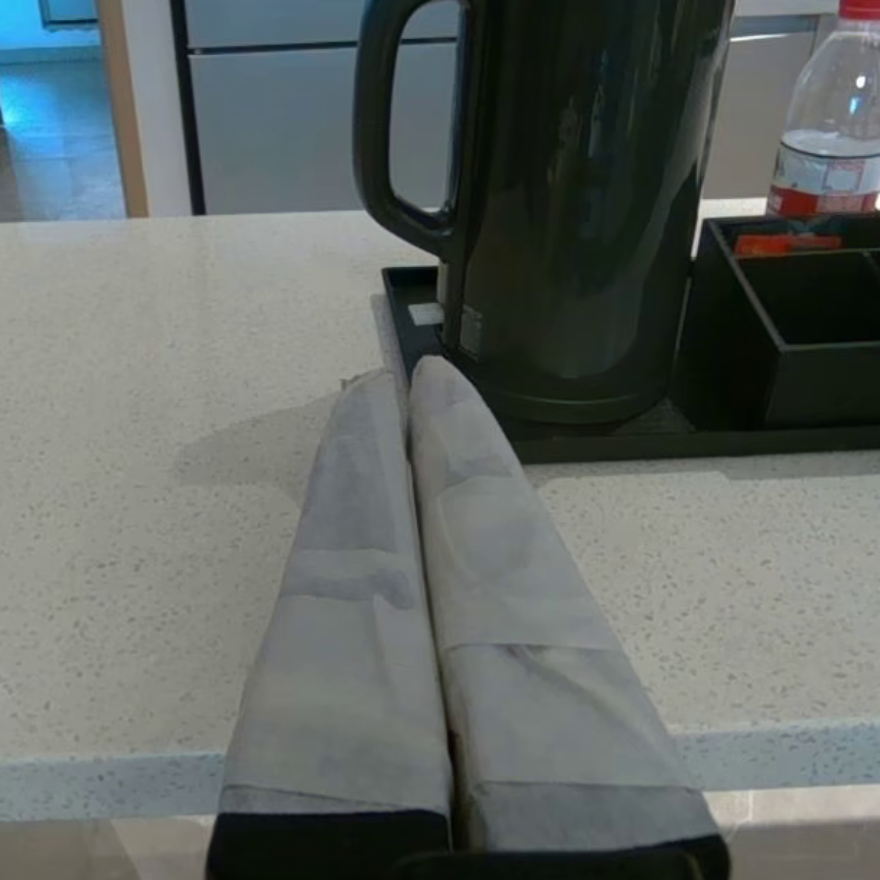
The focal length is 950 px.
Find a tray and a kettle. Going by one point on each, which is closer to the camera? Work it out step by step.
Tray: pixel (684, 429), depth ≈ 55.3 cm
Kettle: pixel (556, 234), depth ≈ 50.2 cm
Compare the depths: 50.2 < 55.3
Closer to the camera: kettle
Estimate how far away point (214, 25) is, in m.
1.934
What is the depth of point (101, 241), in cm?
83.1
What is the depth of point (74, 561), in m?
0.465
